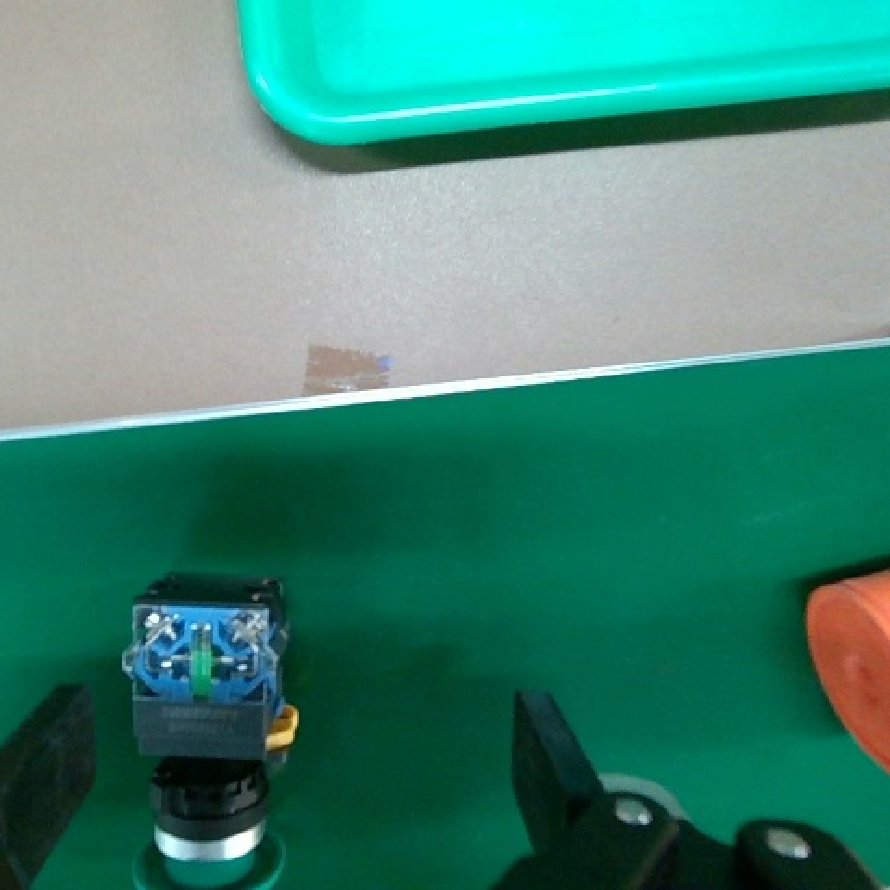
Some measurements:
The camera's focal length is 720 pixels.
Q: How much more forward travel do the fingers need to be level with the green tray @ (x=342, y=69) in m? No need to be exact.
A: 0.10
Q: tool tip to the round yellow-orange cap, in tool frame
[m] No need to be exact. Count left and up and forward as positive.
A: [-0.13, +0.02, +0.00]
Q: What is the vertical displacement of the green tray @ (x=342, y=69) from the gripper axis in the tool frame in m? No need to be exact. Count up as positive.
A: +0.18
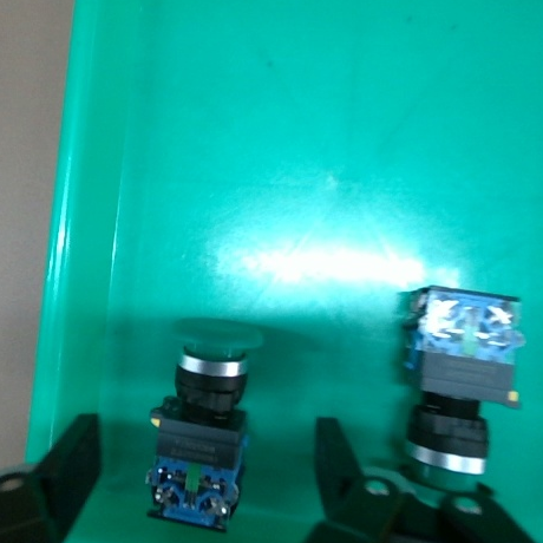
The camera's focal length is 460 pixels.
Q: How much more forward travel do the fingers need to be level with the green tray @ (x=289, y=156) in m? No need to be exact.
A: 0.06
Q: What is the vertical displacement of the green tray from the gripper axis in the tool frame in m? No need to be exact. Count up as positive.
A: +0.11
